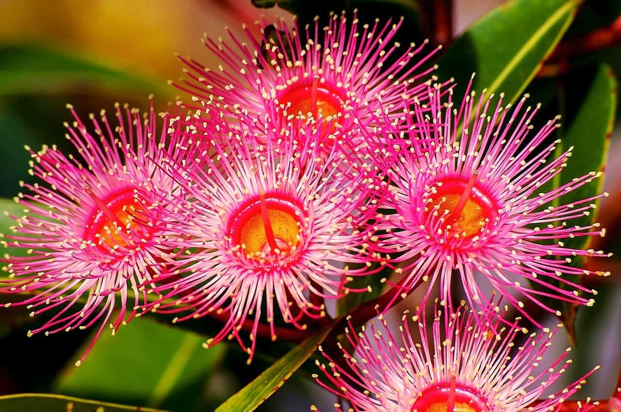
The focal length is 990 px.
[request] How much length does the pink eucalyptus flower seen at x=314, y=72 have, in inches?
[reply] Approximately 1.5 inches
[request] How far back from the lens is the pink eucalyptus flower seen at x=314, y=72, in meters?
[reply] Approximately 0.145 meters
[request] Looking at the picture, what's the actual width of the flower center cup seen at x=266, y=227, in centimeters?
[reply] Approximately 1.0 centimeters
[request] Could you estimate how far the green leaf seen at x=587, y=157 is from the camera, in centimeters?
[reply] Approximately 14.9 centimeters
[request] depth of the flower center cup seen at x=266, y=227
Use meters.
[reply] Approximately 0.127 meters
